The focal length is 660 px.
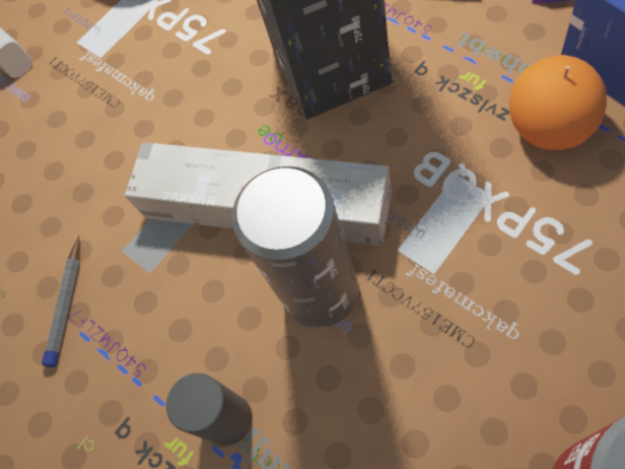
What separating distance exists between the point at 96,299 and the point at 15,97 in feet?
0.68

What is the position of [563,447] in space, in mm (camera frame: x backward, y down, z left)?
(-393, 128, -152)

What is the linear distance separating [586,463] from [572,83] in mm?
245

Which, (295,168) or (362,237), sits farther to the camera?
(362,237)

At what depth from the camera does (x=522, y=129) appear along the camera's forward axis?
0.45 meters

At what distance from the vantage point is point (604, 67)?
0.46 metres

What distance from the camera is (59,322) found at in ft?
1.55

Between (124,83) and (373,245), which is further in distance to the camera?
(124,83)

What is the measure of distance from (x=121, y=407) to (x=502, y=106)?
1.136ft

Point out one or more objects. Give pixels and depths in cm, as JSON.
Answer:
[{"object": "charger", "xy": [2, 49], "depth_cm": 55.1}, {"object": "pencil", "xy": [62, 308], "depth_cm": 47.6}]

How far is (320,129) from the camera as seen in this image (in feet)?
1.68

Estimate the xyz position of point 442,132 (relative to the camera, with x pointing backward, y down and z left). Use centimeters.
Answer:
(-49.3, -7.6, -9.8)

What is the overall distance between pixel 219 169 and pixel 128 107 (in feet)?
0.43

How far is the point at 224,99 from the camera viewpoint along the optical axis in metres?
0.54

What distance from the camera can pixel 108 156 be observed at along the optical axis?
533 millimetres

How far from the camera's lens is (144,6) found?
1.939 ft

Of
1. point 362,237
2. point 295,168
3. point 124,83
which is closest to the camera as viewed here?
point 295,168

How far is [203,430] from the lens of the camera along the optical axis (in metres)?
0.37
